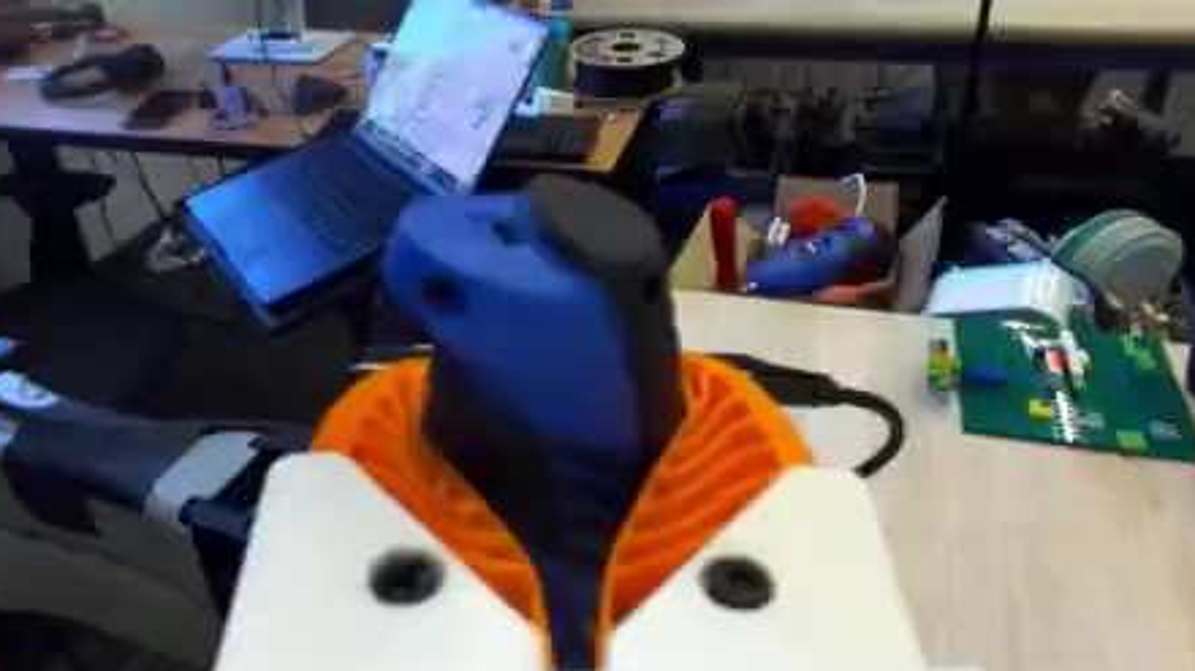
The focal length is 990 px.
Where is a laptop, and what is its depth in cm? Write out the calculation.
Pixel: (291, 224)
Endpoints: (233, 283), (522, 15)
Apparent size = √((522 - 233)² + (283 - 15)²) = 394 px
Real size ≈ 42.2 cm
Distance from the camera = focal length · real size / apparent size = 990 · 42.2 / 394 = 106.0 cm
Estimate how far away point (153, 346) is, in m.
1.745
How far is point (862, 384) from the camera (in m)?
0.763
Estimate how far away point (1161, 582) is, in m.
0.587
